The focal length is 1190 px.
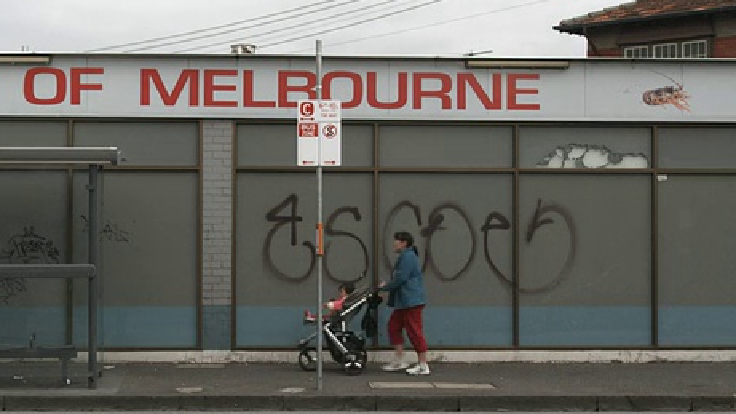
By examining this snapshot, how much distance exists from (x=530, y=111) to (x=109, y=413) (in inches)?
282

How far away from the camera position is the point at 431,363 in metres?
16.2

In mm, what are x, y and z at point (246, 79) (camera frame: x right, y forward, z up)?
(-1638, 16128, 1723)

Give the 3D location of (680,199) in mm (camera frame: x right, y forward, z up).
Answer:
(4367, 16781, 110)

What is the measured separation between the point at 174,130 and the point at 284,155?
1.52m

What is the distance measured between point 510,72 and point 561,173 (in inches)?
61.3

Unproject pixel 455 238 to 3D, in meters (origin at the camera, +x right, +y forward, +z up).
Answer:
(1.20, 16.42, -0.44)

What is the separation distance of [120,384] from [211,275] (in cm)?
245

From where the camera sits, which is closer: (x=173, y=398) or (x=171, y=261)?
(x=173, y=398)

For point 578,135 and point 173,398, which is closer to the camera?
point 173,398

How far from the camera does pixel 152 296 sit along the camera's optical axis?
1598 cm

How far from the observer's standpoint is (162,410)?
42.3 ft

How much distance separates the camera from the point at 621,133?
16692 millimetres

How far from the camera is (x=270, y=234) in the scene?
53.1 feet

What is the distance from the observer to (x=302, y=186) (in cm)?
1626

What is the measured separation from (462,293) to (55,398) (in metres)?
5.89

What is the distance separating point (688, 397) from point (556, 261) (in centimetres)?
347

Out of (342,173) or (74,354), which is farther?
(342,173)

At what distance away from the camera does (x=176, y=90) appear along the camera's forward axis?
16.0 meters

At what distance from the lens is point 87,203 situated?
14986mm

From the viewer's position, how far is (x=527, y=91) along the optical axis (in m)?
16.4
